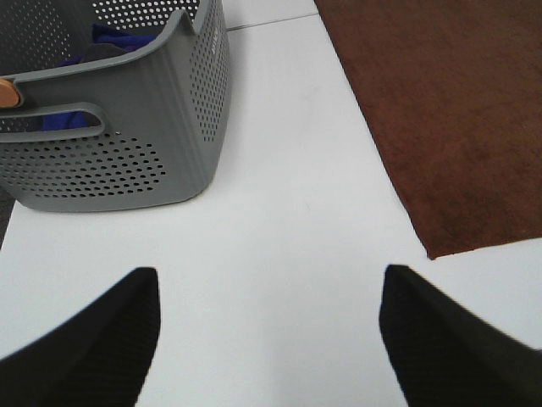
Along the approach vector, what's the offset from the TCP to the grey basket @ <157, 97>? That'd be 26.0 cm.
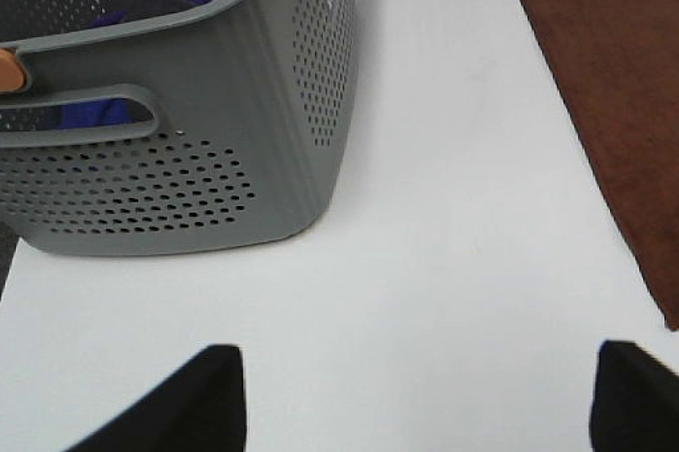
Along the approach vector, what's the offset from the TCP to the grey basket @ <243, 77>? That'd be 26.2 cm.
